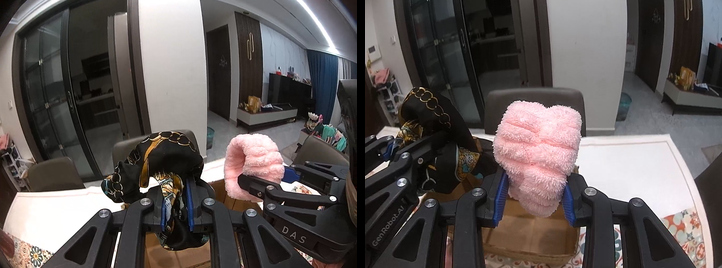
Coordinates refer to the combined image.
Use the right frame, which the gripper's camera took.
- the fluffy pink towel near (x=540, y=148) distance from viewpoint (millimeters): 91
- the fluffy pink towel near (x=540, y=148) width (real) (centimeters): 5.2
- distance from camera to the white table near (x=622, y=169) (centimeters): 37.4
